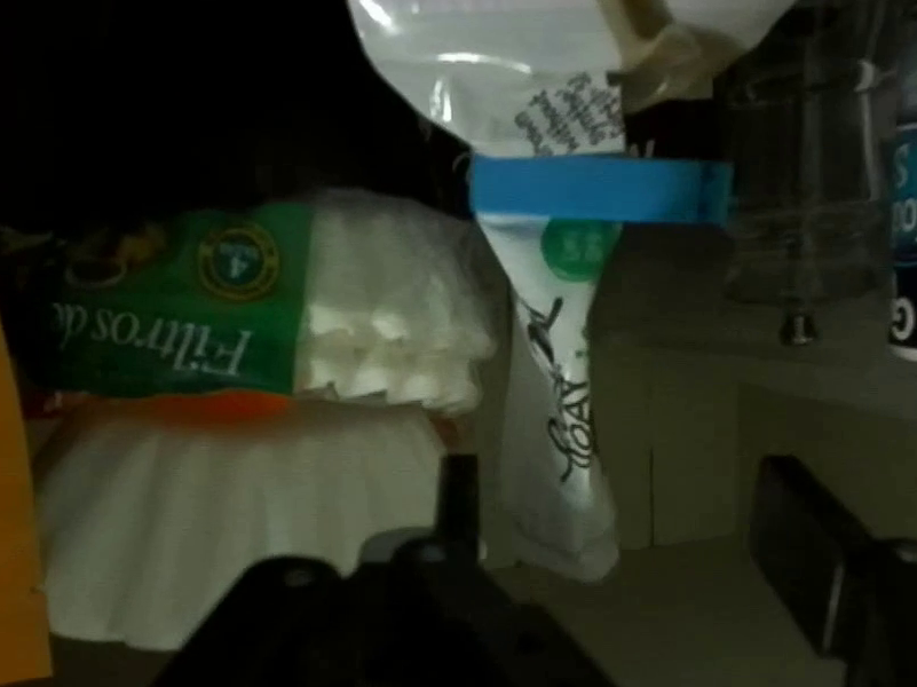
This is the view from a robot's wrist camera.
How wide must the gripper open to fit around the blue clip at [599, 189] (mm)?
roughly 15 mm
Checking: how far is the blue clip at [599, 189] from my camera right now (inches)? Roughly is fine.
Somewhere near 8 in.
